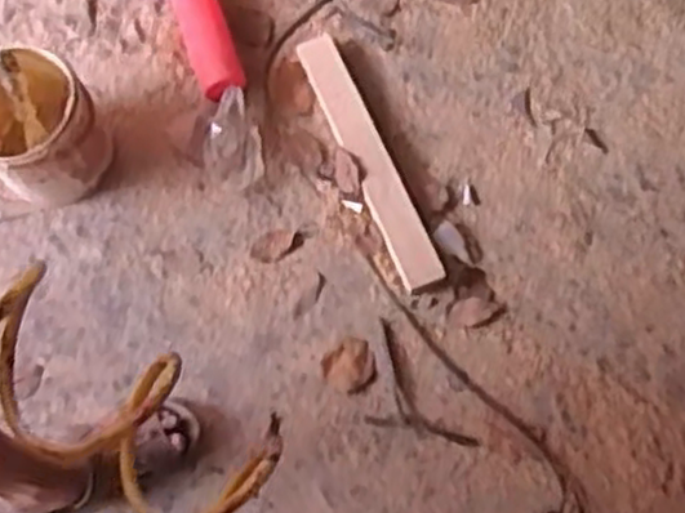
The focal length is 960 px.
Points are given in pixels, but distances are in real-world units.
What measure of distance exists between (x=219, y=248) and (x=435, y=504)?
498 mm

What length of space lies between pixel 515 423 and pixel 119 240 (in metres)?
0.660

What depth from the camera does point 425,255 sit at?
1448mm

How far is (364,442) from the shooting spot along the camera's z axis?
4.518ft

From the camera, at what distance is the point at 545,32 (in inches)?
62.08

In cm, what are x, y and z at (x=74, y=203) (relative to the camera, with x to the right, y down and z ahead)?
(-42.1, -8.4, 150.7)

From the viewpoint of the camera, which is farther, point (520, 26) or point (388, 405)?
point (520, 26)

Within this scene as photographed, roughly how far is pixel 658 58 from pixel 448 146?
0.387 meters

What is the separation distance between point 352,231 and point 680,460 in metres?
0.574

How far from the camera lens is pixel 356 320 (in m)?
1.430

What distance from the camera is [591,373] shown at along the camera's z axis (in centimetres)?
139.2

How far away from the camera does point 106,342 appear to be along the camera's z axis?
145.2 cm

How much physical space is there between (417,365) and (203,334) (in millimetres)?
323

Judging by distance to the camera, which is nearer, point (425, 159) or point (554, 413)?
point (554, 413)

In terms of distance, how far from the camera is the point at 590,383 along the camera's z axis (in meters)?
1.387

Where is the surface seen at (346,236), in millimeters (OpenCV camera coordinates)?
(6, -31, 1477)

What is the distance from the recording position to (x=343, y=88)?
1543 mm

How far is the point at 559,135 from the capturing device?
4.982ft

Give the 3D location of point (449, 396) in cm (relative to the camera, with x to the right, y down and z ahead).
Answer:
(15.4, 20.0, 138.0)

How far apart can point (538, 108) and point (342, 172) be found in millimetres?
337

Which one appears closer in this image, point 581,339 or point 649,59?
point 581,339
